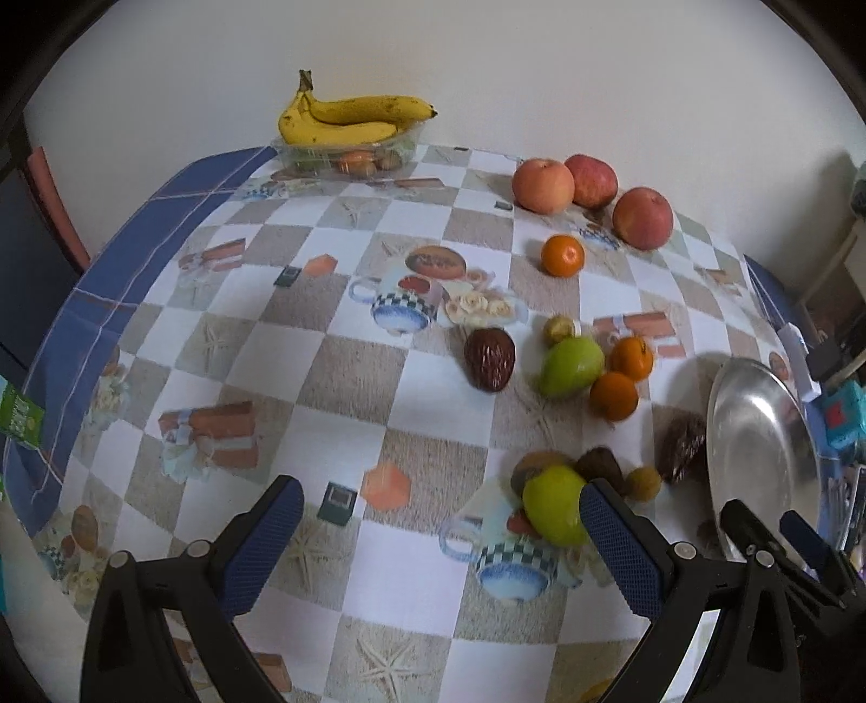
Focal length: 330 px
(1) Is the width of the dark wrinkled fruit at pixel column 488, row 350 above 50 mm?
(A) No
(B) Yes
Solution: (A)
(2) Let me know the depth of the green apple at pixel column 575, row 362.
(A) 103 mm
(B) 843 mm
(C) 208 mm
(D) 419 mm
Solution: (C)
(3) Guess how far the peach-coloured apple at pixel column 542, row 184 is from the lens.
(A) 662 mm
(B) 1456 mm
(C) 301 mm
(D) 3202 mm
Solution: (C)
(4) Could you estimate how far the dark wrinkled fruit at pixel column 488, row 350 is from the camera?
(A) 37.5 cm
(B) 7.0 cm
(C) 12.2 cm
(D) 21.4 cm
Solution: (D)
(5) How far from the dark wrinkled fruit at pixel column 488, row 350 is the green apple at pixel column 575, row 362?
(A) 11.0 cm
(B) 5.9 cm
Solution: (B)
